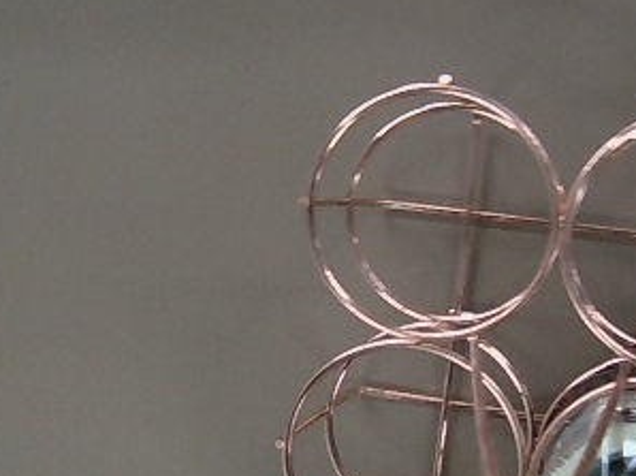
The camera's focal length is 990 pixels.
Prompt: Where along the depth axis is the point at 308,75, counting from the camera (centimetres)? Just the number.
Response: 47.0

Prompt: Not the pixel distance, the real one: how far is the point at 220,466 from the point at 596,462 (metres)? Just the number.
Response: 0.245

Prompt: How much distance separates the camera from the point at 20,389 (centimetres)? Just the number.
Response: 50.9

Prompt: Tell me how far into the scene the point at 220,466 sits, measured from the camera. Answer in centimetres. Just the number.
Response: 48.2

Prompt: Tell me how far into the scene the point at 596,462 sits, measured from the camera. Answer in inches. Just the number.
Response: 11.0

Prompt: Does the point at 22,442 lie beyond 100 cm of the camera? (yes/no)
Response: No.

